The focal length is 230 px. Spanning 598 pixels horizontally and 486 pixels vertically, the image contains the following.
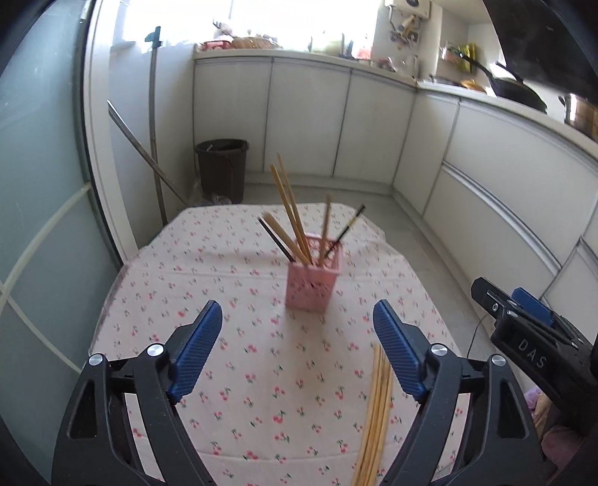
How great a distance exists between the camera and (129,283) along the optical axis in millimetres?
349

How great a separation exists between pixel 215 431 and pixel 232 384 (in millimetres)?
73

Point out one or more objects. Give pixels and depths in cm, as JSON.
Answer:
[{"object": "desk", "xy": [232, 299], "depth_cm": 36.8}]

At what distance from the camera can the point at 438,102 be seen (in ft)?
2.702

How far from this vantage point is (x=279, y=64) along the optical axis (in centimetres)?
88.0

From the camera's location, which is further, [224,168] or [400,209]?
[400,209]

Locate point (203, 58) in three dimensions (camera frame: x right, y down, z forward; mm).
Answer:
(-479, -933, 797)

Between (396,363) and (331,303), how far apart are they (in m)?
0.307

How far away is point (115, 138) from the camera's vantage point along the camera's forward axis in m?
0.427

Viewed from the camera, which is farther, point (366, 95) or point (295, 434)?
point (366, 95)

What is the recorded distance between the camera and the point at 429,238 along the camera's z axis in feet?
3.442

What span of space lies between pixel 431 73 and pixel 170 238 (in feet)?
6.010

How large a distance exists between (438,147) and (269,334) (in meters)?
1.087

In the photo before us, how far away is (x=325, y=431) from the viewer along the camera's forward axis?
215 millimetres

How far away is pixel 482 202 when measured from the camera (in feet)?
2.170

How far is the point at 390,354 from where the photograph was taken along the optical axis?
0.089 metres

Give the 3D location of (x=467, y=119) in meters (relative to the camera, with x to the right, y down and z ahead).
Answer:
(0.706, -0.523, 0.668)

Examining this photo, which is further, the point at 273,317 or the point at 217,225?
the point at 217,225
